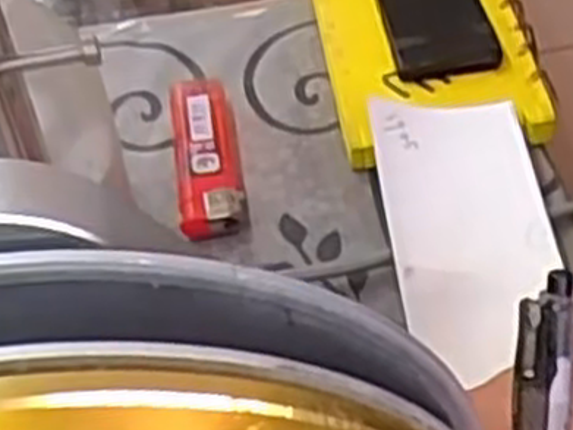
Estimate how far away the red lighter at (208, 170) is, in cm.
43.0
